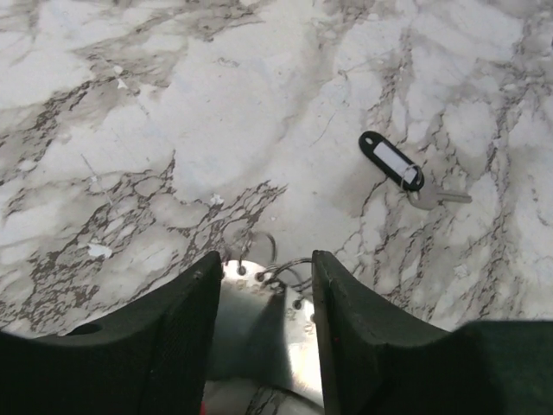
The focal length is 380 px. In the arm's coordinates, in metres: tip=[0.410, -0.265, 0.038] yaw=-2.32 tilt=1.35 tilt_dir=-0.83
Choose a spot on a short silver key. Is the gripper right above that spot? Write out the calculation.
Short silver key: pixel (432, 194)
Spot straight below the gripper: (248, 276)
Error right in the picture ~ 0.117 m
Error up in the picture ~ 0.064 m
Picture right, in the arm's axes = (cos(yaw), sin(yaw)) = (cos(-2.32), sin(-2.32)) = (-0.681, -0.732)
Picture up, in the arm's axes = (-sin(yaw), cos(yaw)) = (0.732, -0.681)
Move = error right * picture right + error up * picture up = 0.117 * (-0.681, -0.732) + 0.064 * (0.732, -0.681) = (-0.033, -0.129) m
Goal = tip + move = (0.410, -0.265) + (-0.033, -0.129) = (0.377, -0.394) m
Distance to move = sqrt((-0.033)**2 + (-0.129)**2) = 0.133 m
Lined up (within 0.02 m)? 0.133 >= 0.02, so no
